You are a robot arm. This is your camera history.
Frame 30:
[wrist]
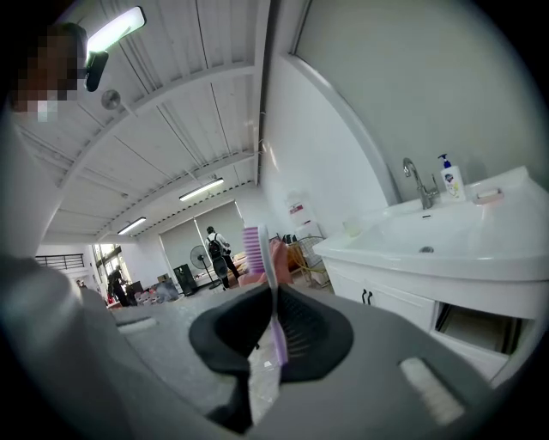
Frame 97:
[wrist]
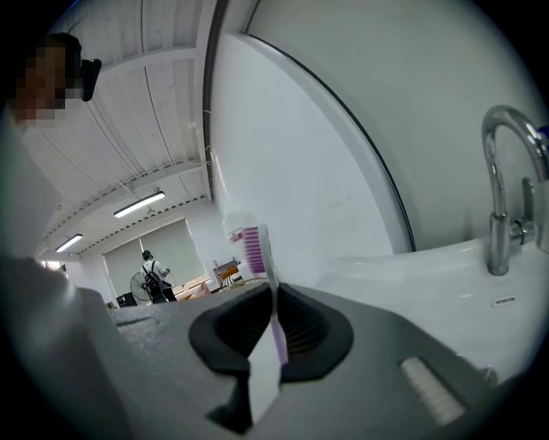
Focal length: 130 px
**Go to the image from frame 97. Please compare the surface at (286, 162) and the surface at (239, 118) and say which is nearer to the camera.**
The surface at (286, 162).

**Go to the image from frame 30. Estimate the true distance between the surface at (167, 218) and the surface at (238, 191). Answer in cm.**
Roughly 297 centimetres.

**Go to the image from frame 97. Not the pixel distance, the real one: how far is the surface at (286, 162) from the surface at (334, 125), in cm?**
Roughly 26 centimetres.

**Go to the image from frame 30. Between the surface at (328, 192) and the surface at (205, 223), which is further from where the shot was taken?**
The surface at (205, 223).

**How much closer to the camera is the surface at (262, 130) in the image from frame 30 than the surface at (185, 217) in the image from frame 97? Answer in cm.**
129 centimetres.

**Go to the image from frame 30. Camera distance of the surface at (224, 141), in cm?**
Roughly 224 centimetres.

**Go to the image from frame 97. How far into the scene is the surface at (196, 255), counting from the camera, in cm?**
Roughly 353 centimetres.

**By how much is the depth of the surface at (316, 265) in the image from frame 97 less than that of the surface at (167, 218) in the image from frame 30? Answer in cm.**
347 centimetres.

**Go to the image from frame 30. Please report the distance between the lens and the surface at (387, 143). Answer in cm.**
Roughly 62 centimetres.

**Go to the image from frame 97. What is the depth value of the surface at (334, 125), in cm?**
Roughly 31 centimetres.

